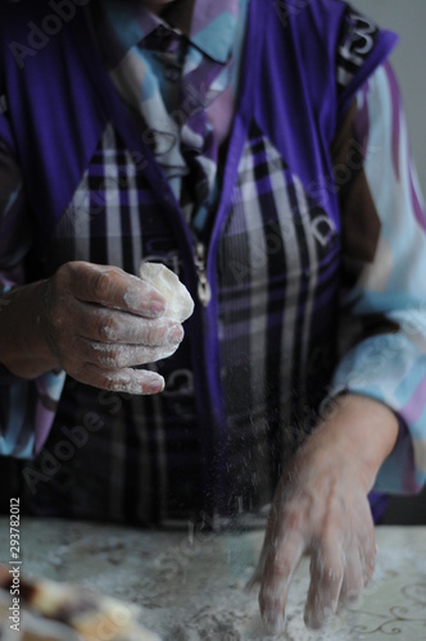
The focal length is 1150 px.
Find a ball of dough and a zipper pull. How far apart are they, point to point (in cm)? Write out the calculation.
Ball of dough: at (168, 290), depth ≈ 86.3 cm
Zipper pull: at (202, 276), depth ≈ 101.3 cm
Offset in the image plane ≈ 2.9 cm
Depth offset = 101.3 − 86.3 = 15.0 cm
Distance = √(offset in the image plane² + depth offset²) = √(2.9² + 15.0²) = 15.3 cm
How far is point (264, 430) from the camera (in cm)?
103.0
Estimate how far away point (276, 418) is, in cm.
104.3
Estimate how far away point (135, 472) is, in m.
1.10
